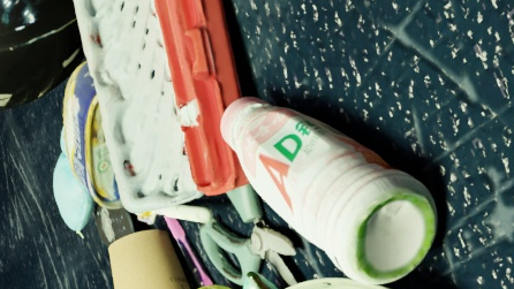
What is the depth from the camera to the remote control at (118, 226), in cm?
112.8
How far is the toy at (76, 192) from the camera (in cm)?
116.8
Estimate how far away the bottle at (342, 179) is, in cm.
67.3
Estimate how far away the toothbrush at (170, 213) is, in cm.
94.4
